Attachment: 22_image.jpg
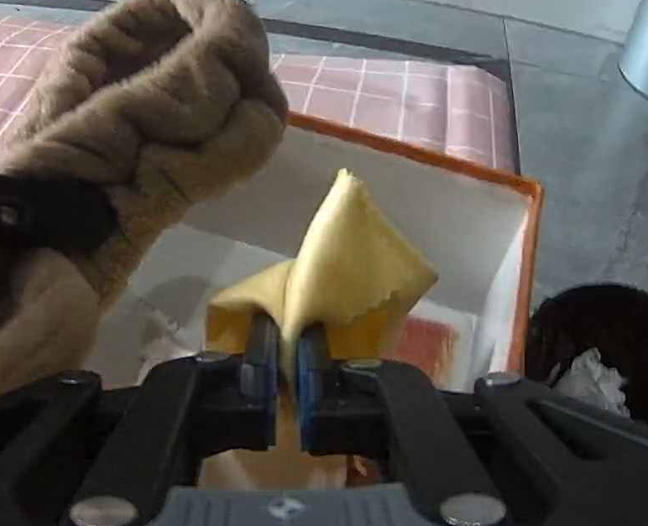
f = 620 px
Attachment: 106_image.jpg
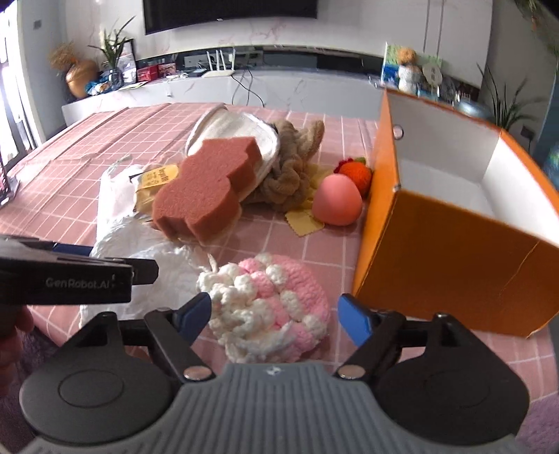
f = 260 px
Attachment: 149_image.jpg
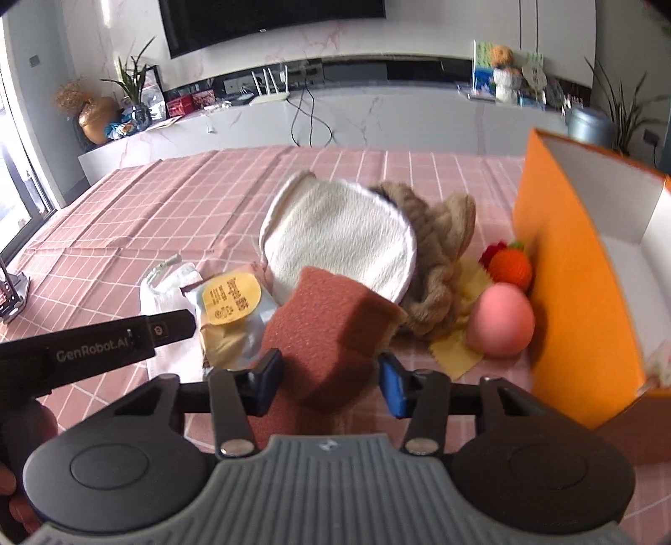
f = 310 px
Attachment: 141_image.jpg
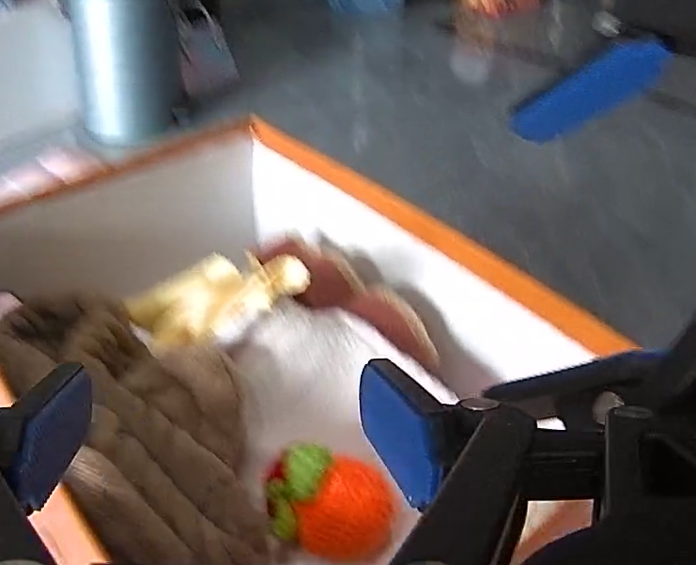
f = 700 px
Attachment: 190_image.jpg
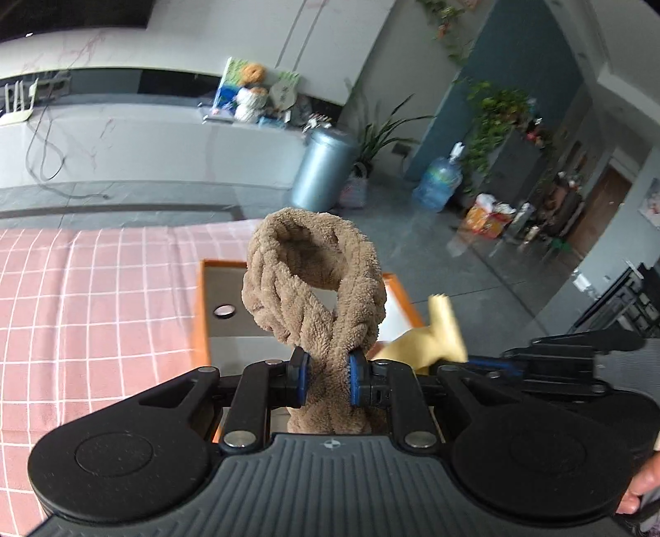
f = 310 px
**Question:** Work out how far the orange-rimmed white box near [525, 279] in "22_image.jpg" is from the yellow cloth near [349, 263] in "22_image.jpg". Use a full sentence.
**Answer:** Going straight from the orange-rimmed white box near [525, 279] in "22_image.jpg" to the yellow cloth near [349, 263] in "22_image.jpg" covers 14.0 centimetres.

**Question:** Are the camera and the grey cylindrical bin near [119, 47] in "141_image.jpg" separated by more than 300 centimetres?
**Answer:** No.

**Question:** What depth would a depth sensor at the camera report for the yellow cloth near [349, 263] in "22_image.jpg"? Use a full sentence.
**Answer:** The z-distance from the camera to the yellow cloth near [349, 263] in "22_image.jpg" is 14.4 centimetres.

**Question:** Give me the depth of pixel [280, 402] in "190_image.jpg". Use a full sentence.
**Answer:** The camera sees pixel [280, 402] in "190_image.jpg" at a depth of 10.3 centimetres.

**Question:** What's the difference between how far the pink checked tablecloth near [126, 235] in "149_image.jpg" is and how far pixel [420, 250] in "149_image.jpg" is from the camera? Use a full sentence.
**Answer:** Depth-wise, the pink checked tablecloth near [126, 235] in "149_image.jpg" exceeds pixel [420, 250] in "149_image.jpg" by 18.5 centimetres.

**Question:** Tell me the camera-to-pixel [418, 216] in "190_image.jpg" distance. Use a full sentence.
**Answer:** Pixel [418, 216] in "190_image.jpg" appears at a camera distance of 205.7 centimetres.

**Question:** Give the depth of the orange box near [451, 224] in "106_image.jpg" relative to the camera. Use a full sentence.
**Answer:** Along the camera's viewing axis, the orange box near [451, 224] in "106_image.jpg" is 12.7 centimetres out.

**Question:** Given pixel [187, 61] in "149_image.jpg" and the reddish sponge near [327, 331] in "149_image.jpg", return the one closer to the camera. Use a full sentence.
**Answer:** Of pixel [187, 61] in "149_image.jpg" and the reddish sponge near [327, 331] in "149_image.jpg", the lower depth value goes to the reddish sponge near [327, 331] in "149_image.jpg".

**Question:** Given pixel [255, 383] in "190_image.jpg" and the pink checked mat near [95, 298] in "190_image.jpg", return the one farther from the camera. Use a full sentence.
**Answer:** Checking pixel [255, 383] in "190_image.jpg" against the pink checked mat near [95, 298] in "190_image.jpg", the farther from the camera turns out to be the pink checked mat near [95, 298] in "190_image.jpg".

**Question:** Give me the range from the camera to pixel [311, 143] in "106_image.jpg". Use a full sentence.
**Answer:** Pixel [311, 143] in "106_image.jpg" lies at roughly 27.7 centimetres from the camera.

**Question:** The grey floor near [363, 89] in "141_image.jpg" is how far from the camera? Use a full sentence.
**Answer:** Relative to the camera, the grey floor near [363, 89] in "141_image.jpg" sits at a depth of 181.0 centimetres.

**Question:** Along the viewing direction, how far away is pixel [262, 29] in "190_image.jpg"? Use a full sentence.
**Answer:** In camera coordinates, pixel [262, 29] in "190_image.jpg" has a depth of 110.3 centimetres.

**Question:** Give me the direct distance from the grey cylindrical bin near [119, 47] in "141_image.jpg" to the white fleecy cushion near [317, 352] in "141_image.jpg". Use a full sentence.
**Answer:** The grey cylindrical bin near [119, 47] in "141_image.jpg" and the white fleecy cushion near [317, 352] in "141_image.jpg" are 129.8 centimetres apart.

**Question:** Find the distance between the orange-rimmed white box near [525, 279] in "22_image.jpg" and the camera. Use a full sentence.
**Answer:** Looking through the camera, the orange-rimmed white box near [525, 279] in "22_image.jpg" is about 25.9 centimetres away.

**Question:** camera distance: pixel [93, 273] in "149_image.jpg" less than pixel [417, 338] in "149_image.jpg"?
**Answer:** No.

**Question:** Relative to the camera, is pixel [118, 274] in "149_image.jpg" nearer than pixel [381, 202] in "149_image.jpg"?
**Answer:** No.

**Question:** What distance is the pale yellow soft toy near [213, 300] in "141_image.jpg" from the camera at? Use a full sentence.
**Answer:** The camera sees the pale yellow soft toy near [213, 300] in "141_image.jpg" at a depth of 30.6 centimetres.

